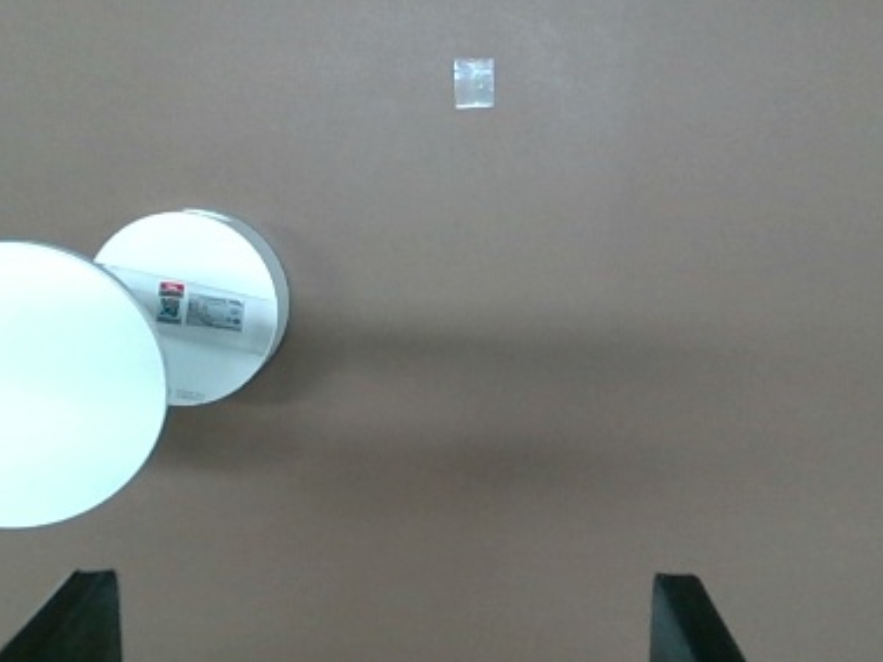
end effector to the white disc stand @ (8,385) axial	19.3 centimetres.
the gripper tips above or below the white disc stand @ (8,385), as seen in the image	Below.
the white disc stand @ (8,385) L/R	Left.
